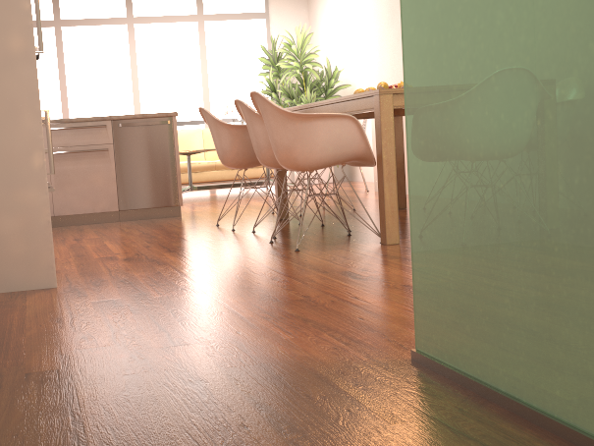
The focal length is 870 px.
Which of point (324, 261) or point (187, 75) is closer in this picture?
point (324, 261)

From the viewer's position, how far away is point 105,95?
479 inches

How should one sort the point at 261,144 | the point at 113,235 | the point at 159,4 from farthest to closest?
1. the point at 159,4
2. the point at 113,235
3. the point at 261,144

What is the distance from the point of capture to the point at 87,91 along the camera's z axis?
12.1 meters

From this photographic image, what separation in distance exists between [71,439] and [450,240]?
3.08 ft

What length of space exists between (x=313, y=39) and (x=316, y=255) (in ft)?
29.4

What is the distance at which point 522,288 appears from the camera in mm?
1727

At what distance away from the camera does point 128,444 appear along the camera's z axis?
66.1 inches

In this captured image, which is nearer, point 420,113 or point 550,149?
point 550,149

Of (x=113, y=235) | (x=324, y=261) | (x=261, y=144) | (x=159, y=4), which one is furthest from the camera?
(x=159, y=4)

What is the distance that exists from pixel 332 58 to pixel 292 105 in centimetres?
92

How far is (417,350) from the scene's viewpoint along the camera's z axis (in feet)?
7.27

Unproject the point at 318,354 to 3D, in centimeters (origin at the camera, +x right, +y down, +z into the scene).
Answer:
(6, 35, 234)

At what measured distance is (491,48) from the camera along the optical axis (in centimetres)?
177

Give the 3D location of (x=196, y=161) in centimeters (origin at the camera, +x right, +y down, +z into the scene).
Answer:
(-125, -77, 1078)

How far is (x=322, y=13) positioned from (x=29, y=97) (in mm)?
9155

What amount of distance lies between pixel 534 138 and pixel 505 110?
11cm

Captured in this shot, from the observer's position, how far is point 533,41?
1.63m

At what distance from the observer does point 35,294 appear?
3.63 metres

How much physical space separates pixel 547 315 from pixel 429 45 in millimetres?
700

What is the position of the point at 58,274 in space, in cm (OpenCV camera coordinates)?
(-118, 26, 421)

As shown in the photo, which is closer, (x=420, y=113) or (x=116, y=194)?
(x=420, y=113)

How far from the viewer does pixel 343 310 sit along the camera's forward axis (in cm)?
292
